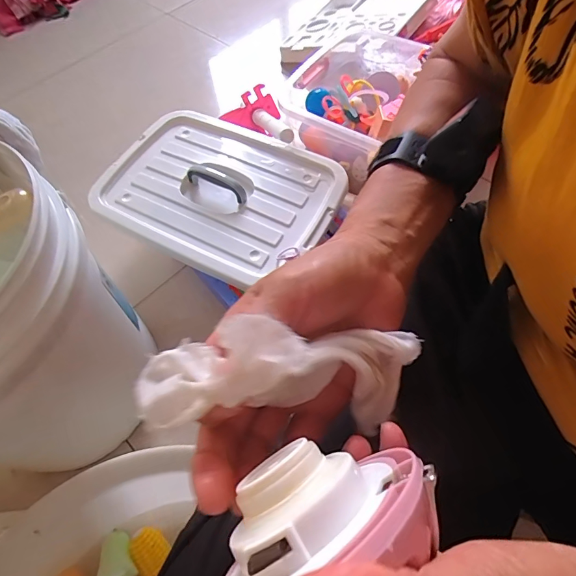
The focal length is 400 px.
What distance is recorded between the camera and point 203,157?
71.2 cm

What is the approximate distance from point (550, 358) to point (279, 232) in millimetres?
455

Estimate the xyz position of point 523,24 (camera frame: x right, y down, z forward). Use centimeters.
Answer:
(13.5, -15.1, 22.7)

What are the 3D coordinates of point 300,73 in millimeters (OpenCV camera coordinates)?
(23, -395, 727)

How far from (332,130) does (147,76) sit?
66.4 centimetres

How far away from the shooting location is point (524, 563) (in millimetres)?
116

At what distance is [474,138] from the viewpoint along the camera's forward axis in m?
0.229

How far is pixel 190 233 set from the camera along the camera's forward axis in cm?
64.2

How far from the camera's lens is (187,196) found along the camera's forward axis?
0.687 m

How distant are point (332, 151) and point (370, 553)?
2.288 feet

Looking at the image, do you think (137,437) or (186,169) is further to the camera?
(186,169)

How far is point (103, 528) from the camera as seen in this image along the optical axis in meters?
0.489

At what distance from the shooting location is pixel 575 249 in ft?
0.583

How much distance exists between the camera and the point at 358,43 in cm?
88.9

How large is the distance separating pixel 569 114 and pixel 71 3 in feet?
4.730

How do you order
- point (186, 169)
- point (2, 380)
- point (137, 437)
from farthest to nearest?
point (186, 169)
point (137, 437)
point (2, 380)

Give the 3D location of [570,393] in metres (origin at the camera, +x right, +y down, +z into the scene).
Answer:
(0.155, 0.058, 0.227)

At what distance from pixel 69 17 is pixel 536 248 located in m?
1.378

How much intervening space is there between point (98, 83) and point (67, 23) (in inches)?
9.32

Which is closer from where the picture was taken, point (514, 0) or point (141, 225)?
point (514, 0)

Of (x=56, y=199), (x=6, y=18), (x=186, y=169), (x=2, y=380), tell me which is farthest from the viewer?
(x=6, y=18)

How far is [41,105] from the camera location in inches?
35.16

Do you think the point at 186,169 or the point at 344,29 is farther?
the point at 344,29
